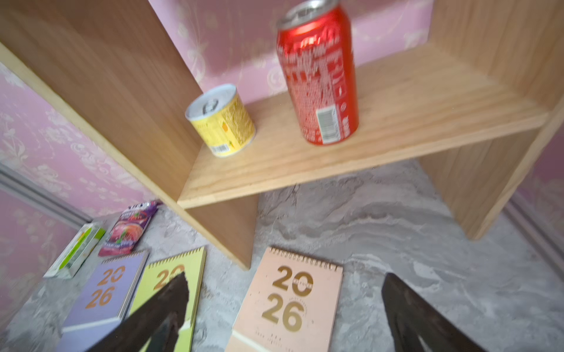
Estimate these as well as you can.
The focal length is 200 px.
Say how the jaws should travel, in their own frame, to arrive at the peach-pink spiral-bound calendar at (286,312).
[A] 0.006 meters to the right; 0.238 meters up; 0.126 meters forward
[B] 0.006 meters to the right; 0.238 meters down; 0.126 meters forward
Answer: [B] 0.006 meters to the right; 0.238 meters down; 0.126 meters forward
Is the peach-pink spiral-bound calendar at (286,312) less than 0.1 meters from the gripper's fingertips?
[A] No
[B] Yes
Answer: [A] No
